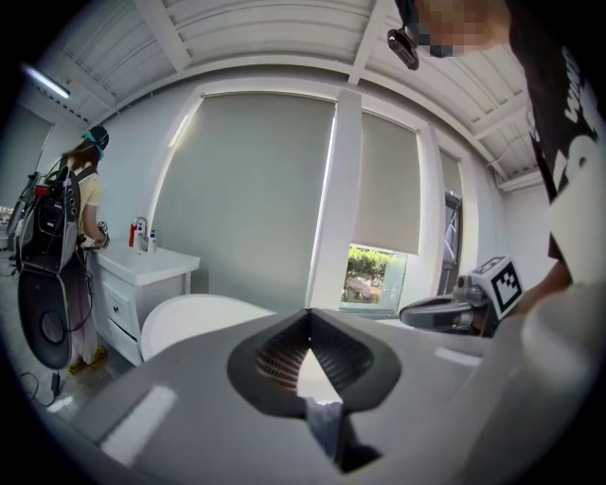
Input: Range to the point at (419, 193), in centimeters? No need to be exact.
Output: 117 centimeters
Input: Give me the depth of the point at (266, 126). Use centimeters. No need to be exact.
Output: 106 centimeters
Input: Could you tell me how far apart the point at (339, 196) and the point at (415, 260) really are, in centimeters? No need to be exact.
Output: 102 centimeters
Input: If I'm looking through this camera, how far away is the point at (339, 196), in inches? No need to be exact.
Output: 37 inches
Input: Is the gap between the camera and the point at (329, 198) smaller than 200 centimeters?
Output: Yes
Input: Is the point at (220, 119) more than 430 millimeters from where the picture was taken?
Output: Yes
